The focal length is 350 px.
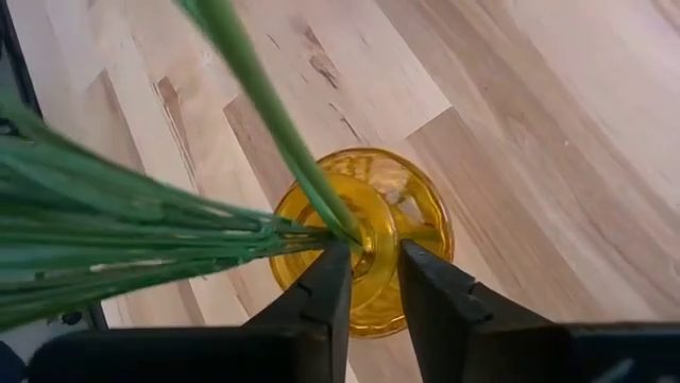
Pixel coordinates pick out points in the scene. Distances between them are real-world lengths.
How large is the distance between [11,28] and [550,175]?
0.549 m

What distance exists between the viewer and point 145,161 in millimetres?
284

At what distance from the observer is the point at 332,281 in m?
0.074

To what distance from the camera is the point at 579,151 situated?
0.172m

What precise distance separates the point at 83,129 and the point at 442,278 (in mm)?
370

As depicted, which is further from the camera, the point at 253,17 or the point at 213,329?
the point at 253,17

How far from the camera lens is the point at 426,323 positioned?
78 millimetres

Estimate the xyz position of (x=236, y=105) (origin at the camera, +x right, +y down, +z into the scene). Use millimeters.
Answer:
(-82, -64, 255)

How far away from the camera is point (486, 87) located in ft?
0.628

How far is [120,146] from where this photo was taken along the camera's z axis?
298 mm

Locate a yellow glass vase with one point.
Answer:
[366,230]

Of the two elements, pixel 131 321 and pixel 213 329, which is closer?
pixel 213 329

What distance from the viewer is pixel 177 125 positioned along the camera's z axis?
275mm

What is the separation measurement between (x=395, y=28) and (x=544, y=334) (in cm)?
21.2

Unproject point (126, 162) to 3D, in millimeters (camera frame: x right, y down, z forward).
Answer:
(-188, -25, 291)

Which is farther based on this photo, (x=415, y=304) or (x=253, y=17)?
(x=253, y=17)

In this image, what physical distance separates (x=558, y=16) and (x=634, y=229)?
4.55 inches

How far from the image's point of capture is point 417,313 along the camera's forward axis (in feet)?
0.278
